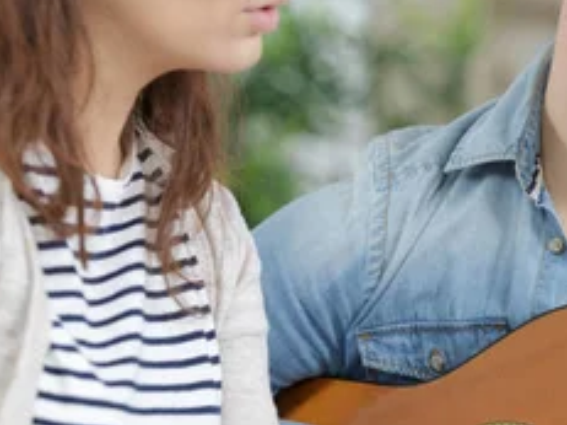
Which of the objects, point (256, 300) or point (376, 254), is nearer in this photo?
point (256, 300)

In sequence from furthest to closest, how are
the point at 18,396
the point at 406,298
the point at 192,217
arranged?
the point at 406,298 → the point at 192,217 → the point at 18,396

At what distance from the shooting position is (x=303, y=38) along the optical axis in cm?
374

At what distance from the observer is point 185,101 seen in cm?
154

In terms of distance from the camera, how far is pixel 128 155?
149 centimetres

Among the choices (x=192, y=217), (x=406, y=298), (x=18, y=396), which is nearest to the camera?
(x=18, y=396)

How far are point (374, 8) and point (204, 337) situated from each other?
8.57ft

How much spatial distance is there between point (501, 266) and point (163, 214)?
1.80 feet

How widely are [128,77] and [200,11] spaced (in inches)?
3.6

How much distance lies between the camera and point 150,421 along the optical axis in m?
1.39

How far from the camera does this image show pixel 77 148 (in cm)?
137

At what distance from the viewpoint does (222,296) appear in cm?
153

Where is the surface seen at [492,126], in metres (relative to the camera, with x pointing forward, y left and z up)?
(2.01, -0.22, 0.09)

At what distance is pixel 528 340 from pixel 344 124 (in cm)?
205

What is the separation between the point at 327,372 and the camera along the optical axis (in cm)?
197

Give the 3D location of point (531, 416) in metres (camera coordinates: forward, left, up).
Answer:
(1.74, -0.23, -0.19)

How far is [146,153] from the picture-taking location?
4.96ft

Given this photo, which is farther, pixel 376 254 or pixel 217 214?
pixel 376 254

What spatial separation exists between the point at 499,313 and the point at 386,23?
2145 mm

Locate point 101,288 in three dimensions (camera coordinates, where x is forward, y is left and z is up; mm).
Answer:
(1393, 130, -55)

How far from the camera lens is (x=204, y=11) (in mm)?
1362

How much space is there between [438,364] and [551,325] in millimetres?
166
